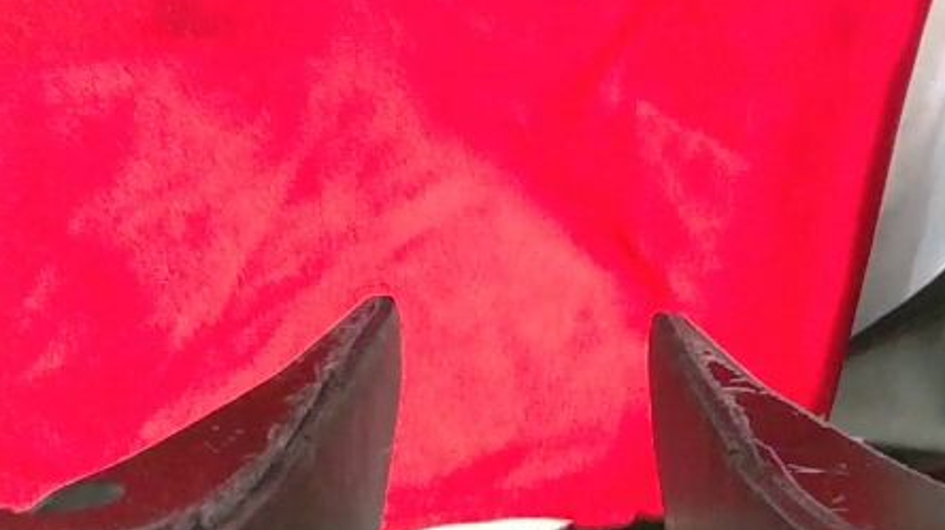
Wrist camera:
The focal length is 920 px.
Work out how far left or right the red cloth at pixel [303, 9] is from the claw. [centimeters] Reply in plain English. 4.4 cm to the left.
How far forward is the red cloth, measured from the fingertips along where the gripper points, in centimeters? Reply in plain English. Still 6.9 cm.
